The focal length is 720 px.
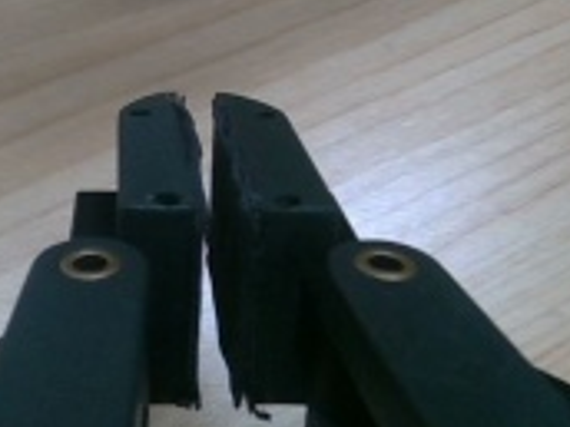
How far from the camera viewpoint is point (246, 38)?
0.174 meters

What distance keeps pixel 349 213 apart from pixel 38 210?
2.52 inches

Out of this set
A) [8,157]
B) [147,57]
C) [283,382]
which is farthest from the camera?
[147,57]

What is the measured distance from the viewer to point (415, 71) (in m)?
0.179

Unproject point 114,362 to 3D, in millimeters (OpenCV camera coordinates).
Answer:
(-15, 13, 61)

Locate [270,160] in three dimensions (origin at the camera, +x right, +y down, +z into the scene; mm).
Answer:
(-2, -7, 96)

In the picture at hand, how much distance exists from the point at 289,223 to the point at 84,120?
3.28 inches

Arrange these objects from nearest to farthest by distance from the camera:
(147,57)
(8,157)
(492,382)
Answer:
(492,382), (8,157), (147,57)

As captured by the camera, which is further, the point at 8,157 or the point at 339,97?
the point at 339,97

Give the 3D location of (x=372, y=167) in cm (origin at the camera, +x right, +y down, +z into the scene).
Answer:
(1.8, -1.0, 16.2)

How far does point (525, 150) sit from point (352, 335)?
0.116 metres

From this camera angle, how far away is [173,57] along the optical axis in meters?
0.166

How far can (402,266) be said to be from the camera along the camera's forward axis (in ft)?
0.261

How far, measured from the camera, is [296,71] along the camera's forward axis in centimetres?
17.2

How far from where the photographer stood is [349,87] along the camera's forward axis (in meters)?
0.173

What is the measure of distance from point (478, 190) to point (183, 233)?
98 mm

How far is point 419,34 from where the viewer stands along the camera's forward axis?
186 millimetres

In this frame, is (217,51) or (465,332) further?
(217,51)

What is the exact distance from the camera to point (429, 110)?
17.4 centimetres

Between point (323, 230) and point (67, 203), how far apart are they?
0.241 ft

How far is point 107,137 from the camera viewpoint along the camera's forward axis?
15.1 cm
